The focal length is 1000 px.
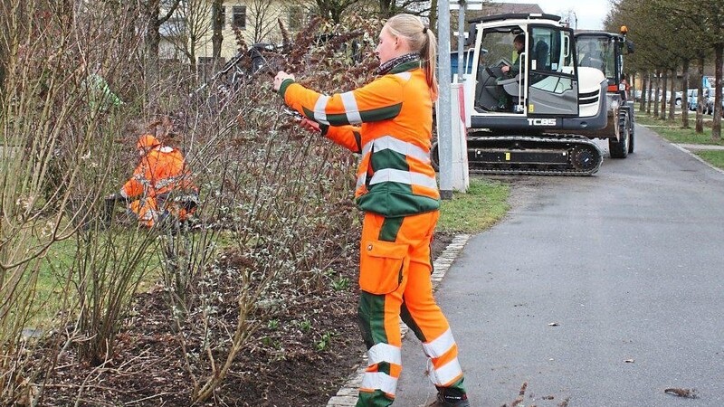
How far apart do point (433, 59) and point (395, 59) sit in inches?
10.0

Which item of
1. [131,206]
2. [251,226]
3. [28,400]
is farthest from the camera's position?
[251,226]

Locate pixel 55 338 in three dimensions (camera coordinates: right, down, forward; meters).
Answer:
(-1.35, 0.59, 4.41)

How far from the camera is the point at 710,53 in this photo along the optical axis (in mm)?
38094

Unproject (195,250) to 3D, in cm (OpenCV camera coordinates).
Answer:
(-97, 27, 580)

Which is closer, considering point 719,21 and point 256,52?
point 256,52

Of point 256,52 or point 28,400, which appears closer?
point 28,400

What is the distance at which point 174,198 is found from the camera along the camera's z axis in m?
5.27

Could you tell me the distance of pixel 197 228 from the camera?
229 inches

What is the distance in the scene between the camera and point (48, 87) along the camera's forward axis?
414 cm

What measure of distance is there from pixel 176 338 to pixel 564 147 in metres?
15.5

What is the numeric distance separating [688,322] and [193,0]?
727cm

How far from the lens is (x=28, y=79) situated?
4094 millimetres

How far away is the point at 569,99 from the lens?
2030cm

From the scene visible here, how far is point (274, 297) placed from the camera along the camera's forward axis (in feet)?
17.8

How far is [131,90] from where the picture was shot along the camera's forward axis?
16.2 feet

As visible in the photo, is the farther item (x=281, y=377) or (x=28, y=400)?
(x=281, y=377)

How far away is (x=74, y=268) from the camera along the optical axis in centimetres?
484

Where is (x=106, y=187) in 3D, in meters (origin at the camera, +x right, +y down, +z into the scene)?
(-1.21, -0.07, 4.74)

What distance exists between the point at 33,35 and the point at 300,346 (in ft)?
8.57

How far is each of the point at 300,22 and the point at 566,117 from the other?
31.4 feet

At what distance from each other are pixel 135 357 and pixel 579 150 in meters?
15.6

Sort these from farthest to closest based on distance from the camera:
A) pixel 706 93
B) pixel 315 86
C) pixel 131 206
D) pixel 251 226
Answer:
pixel 706 93 → pixel 315 86 → pixel 251 226 → pixel 131 206
